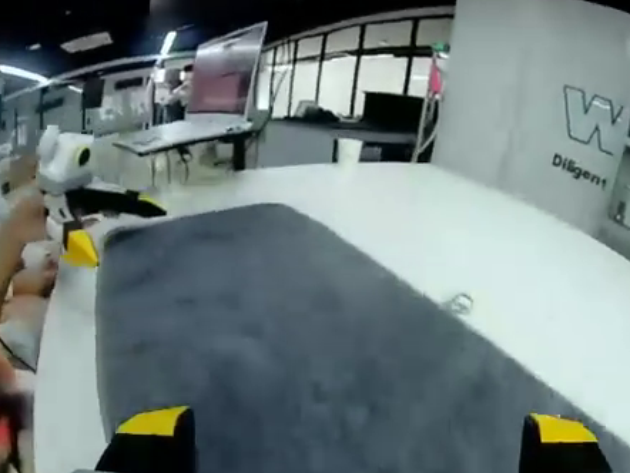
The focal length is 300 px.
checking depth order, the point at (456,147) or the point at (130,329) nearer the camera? the point at (130,329)
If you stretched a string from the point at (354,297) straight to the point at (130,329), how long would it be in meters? approximately 0.229 metres
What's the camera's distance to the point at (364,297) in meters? approximately 0.305 metres
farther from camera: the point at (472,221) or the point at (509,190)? the point at (509,190)
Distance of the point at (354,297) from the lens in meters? approximately 0.305 metres
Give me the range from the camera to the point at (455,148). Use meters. approximately 2.546 metres
